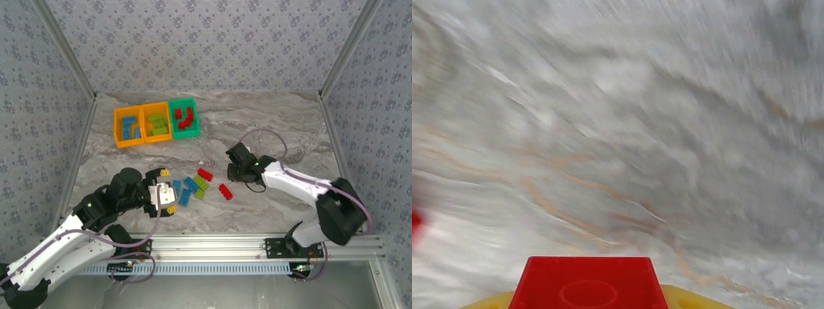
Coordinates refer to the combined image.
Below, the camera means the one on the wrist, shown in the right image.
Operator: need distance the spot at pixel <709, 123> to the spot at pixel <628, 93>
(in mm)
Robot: 35
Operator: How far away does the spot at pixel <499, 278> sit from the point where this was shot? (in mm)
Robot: 160
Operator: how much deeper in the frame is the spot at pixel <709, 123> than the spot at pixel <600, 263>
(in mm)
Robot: 75
